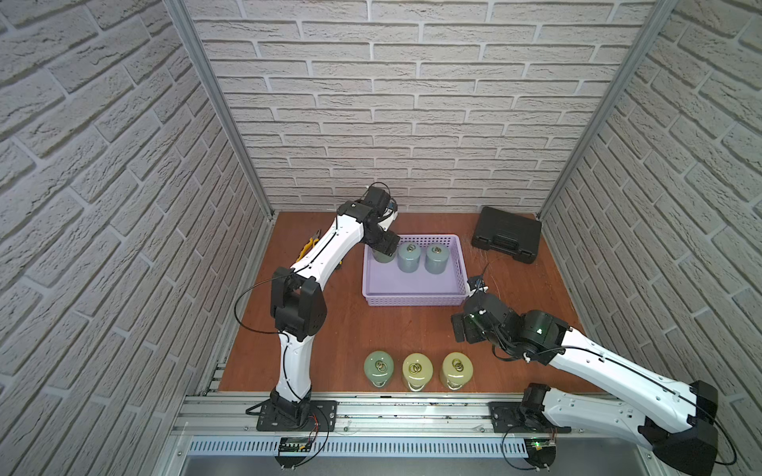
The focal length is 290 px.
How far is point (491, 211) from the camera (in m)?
1.191
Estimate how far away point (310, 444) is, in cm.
72.2
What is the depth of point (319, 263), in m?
0.549
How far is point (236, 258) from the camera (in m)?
1.031
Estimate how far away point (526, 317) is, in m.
0.534
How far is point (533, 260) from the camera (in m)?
1.062
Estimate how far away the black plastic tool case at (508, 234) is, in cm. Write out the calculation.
Real size ≈ 24.2 cm
Opposite edges: (478, 223), (539, 244)
Size in pixels = √((539 − 478)² + (244 − 223)²) = 65 px
Depth = focal length × real size ÷ size in pixels = 290 × 24.2 ÷ 65 = 108.0 cm
